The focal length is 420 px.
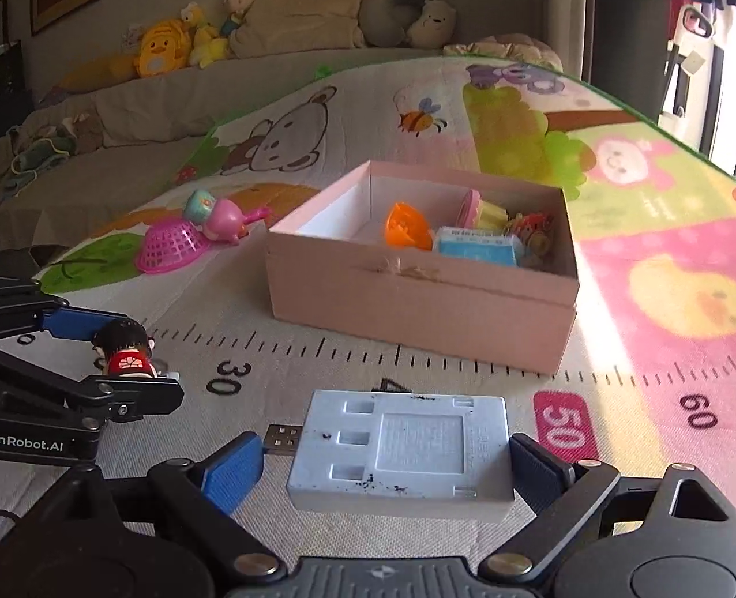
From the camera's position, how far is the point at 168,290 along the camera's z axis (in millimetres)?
348

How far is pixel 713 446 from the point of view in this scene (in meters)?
0.179

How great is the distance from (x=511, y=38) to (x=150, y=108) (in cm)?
136.5

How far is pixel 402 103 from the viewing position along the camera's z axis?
63.6 cm

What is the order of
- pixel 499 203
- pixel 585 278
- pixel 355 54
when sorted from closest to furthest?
1. pixel 585 278
2. pixel 499 203
3. pixel 355 54

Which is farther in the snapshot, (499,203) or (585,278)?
(499,203)

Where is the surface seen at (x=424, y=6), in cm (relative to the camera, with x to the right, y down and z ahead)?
(17.4, -96.3, 115.7)

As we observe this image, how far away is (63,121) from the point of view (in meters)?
1.420

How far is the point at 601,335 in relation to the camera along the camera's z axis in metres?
0.283

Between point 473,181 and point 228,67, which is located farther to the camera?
point 228,67

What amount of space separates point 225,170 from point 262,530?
0.765 metres

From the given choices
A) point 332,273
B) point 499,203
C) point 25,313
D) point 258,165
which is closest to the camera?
point 25,313

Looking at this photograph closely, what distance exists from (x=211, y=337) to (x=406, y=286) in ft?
0.469

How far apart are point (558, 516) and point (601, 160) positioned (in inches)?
20.11

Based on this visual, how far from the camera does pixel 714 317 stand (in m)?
0.266

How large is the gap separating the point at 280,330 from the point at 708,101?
4.047 metres

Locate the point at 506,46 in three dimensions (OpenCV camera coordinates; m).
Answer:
(0.270, -0.514, 0.726)

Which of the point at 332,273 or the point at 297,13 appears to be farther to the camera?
the point at 297,13

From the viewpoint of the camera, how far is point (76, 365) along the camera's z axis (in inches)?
10.25

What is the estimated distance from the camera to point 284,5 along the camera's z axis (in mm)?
1242

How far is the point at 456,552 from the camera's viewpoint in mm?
157

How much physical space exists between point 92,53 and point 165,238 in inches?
83.55

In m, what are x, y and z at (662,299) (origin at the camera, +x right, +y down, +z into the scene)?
(0.249, -0.005, 0.303)
